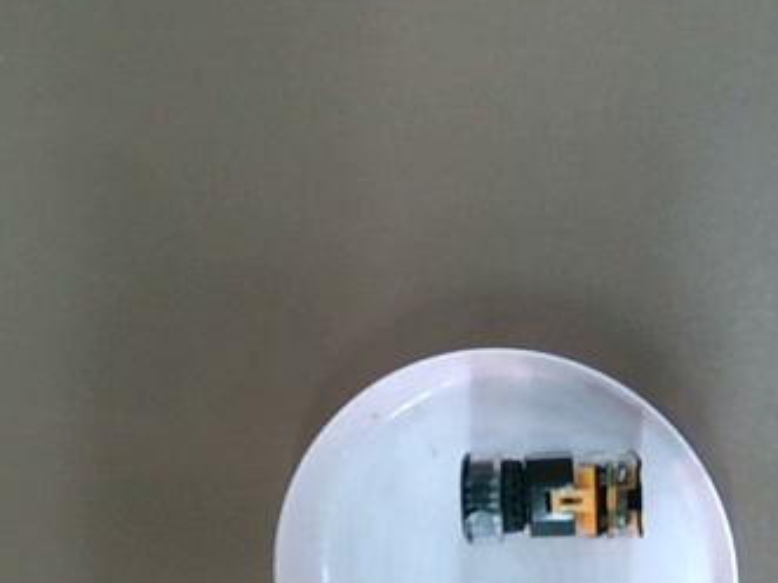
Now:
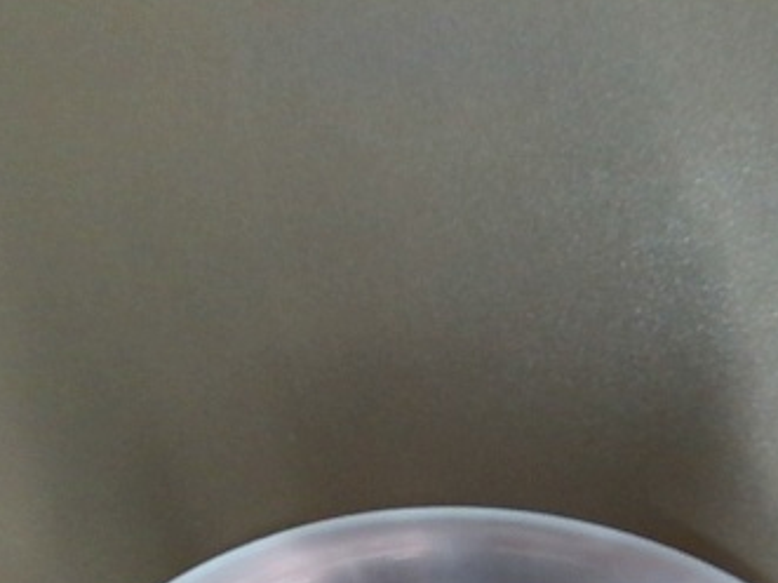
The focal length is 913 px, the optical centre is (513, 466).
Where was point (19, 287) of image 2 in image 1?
[417, 204]
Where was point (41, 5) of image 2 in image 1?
[472, 85]
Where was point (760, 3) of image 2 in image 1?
out of view
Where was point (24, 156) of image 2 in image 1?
[440, 148]
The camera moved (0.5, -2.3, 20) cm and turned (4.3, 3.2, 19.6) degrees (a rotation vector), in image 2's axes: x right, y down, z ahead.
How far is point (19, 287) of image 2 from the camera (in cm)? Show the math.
Match in image 1: (417, 204)
Lens distortion: small
Without the rotation = (417, 204) rotated by (-4.3, -3.2, -19.6) degrees = (298, 329)
Disparity in x = 298 − 19 = 279 px
Pixels from centre = 298 − 513 = -215 px
Depth = (focal length × move right − pixels from centre × move ahead) / disparity = (913 × 0.5 − (-215) × 20) / 279 = (456.5 − (-4300)) / 279 = 4756.5 / 279 = 17.0 cm
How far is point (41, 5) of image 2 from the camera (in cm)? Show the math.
Match in image 1: (472, 85)
Lens distortion: small
Without the rotation = (472, 85) rotated by (-4.3, -3.2, -19.6) degrees = (312, 203)
Disparity in x = 312 − 41 = 271 px
Pixels from centre = 312 − 513 = -201 px
Depth = (focal length × move right − pixels from centre × move ahead) / disparity = (913 × 0.5 − (-201) × 20) / 271 = (456.5 − (-4020)) / 271 = 4476.5 / 271 = 16.5 cm
